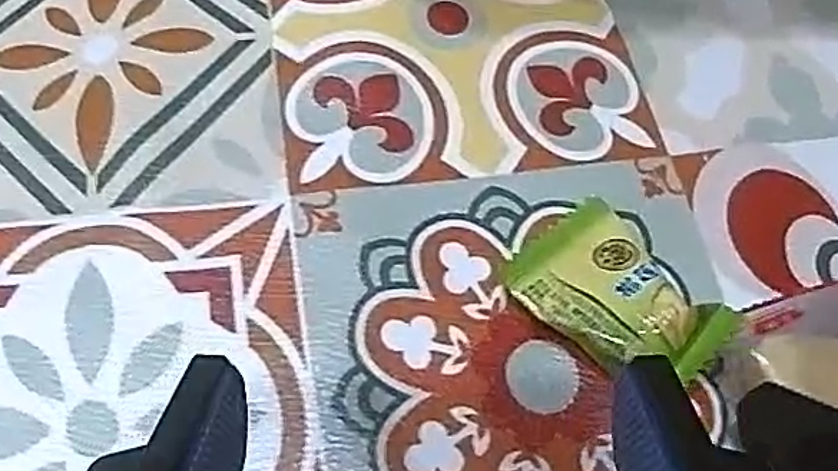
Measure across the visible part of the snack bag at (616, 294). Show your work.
Physical size ≈ 4.5 cm
Opposite edges: (539, 232), (707, 366)
Size in the image = √((707 - 539)² + (366 - 232)²) = 215 px
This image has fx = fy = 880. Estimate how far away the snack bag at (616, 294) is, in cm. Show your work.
Distance = focal length · physical size / size in the image = 880 · 4.5 / 215 = 18.4 cm
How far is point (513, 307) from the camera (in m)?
0.18
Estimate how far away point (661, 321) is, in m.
0.17
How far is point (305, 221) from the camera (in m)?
0.19
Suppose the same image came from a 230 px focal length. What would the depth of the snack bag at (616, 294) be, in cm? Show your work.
Distance = focal length · physical size / size in the image = 230 · 4.5 / 215 = 4.8 cm
